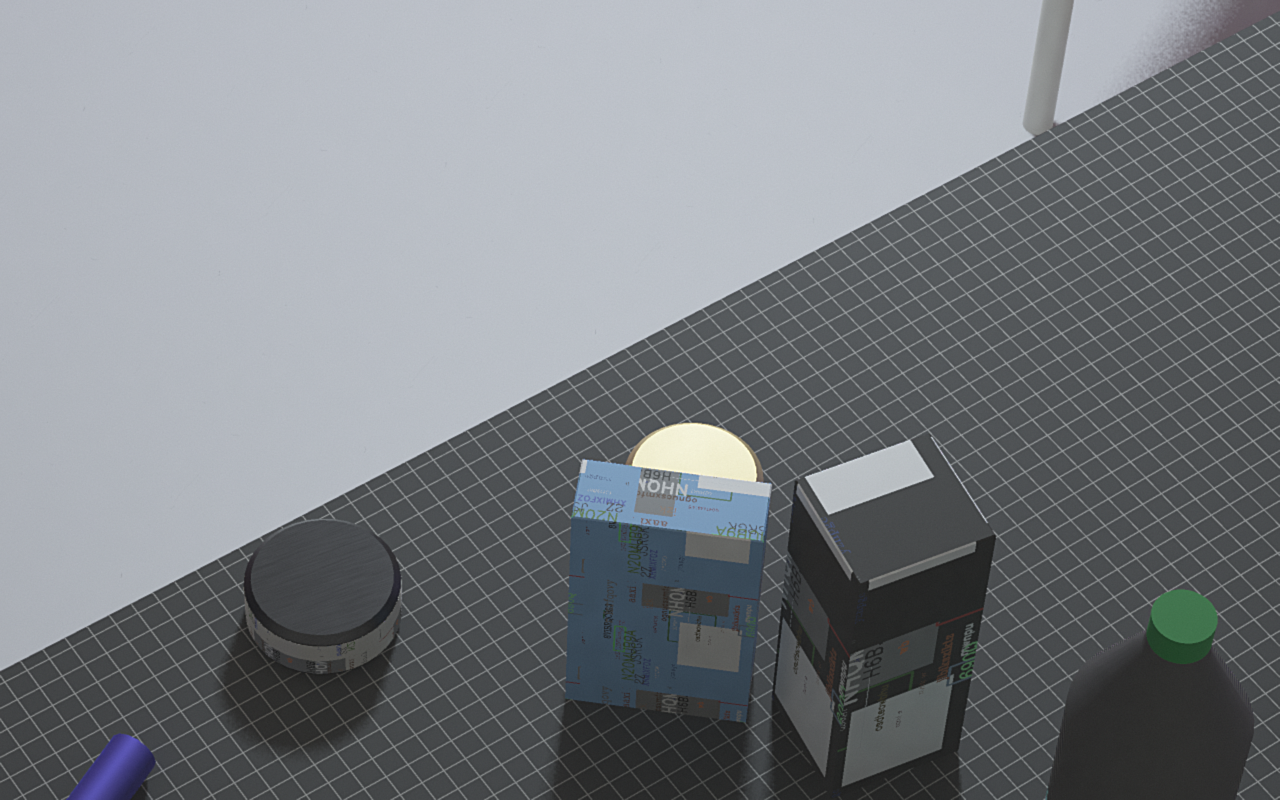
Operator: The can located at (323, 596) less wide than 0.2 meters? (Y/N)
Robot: Y
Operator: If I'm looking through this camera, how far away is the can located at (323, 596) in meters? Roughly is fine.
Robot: 2.1 meters
